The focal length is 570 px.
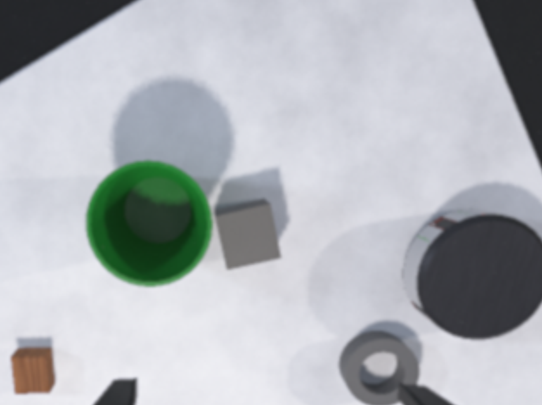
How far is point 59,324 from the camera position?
40.2 cm

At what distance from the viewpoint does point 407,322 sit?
1.423 ft

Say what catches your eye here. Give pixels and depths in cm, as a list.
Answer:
- block [33,371]: 38.3 cm
- can [477,274]: 39.8 cm
- cube [248,234]: 37.5 cm
- cup [149,224]: 39.9 cm

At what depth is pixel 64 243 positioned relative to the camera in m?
0.40

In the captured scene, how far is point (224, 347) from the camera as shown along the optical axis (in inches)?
16.51

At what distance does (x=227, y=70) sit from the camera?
15.71 inches
